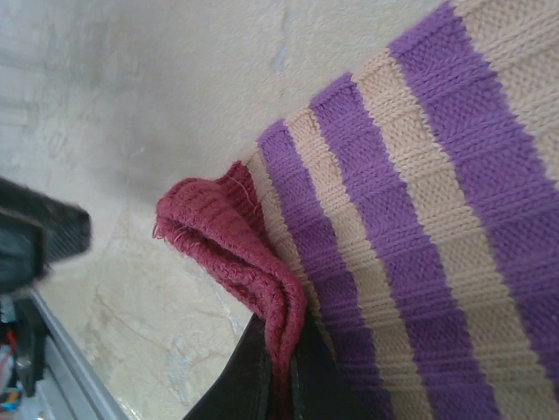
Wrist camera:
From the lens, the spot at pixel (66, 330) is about 26.1 cm away.
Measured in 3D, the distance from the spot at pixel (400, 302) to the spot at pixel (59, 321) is 29.1 cm.
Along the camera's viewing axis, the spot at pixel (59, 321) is 27.3 cm out.
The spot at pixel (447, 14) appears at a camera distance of 7.1 cm.
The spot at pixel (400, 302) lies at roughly 7.5 cm from the camera.
